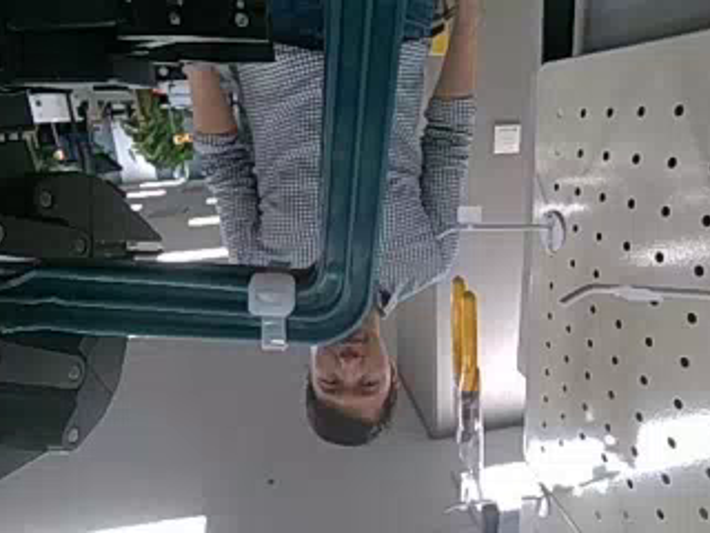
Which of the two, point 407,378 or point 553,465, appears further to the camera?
point 407,378

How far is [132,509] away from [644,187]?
2836 mm

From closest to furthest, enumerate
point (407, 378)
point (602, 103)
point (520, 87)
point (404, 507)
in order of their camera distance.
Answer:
point (602, 103) → point (520, 87) → point (404, 507) → point (407, 378)

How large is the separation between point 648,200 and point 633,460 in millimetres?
186

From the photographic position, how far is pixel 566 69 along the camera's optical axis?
0.365 meters

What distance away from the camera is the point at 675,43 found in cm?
26.8

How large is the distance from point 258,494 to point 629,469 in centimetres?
248.5

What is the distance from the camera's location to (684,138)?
269 millimetres

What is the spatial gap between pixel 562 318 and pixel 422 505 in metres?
2.285

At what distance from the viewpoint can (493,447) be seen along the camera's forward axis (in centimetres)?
251.4

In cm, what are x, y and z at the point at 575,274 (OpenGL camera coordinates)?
(17.7, -0.6, -38.4)

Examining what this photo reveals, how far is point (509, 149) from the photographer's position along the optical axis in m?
2.298

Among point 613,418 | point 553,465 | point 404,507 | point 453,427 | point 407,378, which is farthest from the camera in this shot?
point 407,378

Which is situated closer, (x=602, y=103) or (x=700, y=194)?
(x=700, y=194)

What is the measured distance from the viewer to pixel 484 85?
7.223ft

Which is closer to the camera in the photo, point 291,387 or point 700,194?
point 700,194

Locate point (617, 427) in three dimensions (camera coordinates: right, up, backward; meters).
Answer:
(0.196, -0.120, -0.354)

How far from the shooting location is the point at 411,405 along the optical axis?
3039mm

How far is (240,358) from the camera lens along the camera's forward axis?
11.680 ft

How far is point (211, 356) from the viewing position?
361.6cm

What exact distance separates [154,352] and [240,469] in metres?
1.479

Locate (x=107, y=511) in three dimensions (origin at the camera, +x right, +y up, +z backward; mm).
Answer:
(-1272, -1265, -2443)

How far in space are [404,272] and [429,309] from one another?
5.340 ft
